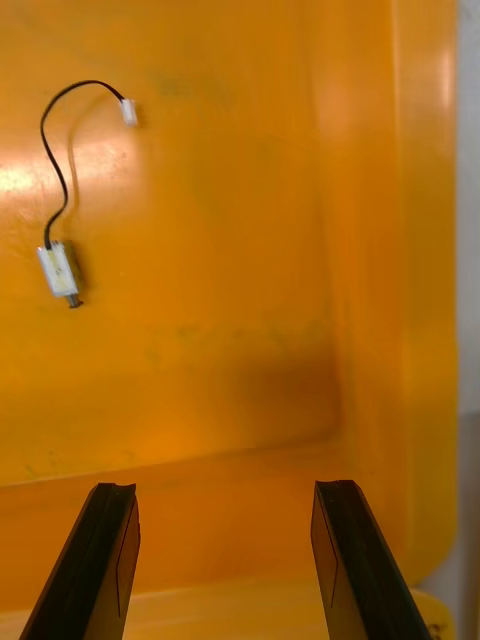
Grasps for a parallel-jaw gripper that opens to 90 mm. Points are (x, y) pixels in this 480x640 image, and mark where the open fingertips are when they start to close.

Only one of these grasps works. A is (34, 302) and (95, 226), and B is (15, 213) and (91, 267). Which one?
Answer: A

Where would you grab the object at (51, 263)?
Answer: [[26, 272], [102, 256]]

